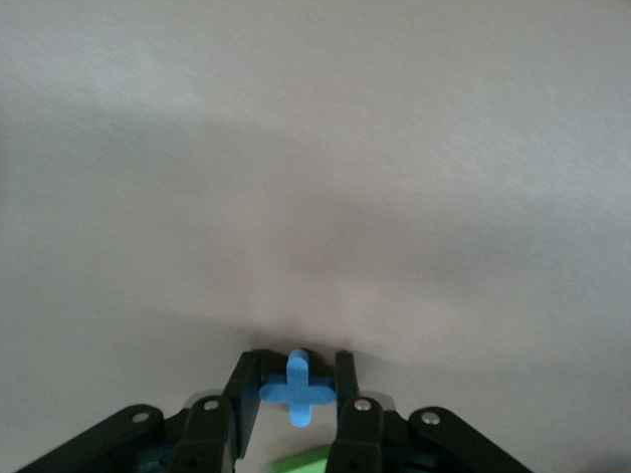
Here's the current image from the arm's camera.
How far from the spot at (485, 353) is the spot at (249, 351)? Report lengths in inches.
3.7

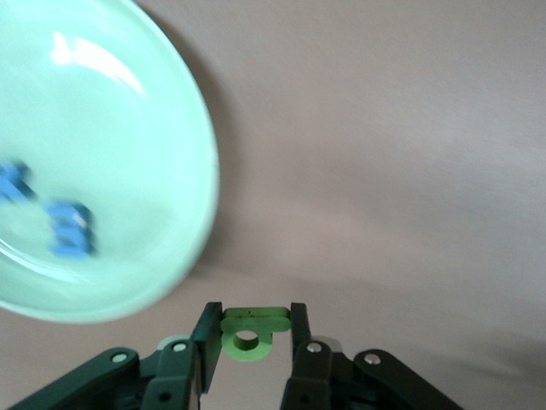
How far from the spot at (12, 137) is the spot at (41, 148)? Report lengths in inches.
0.7

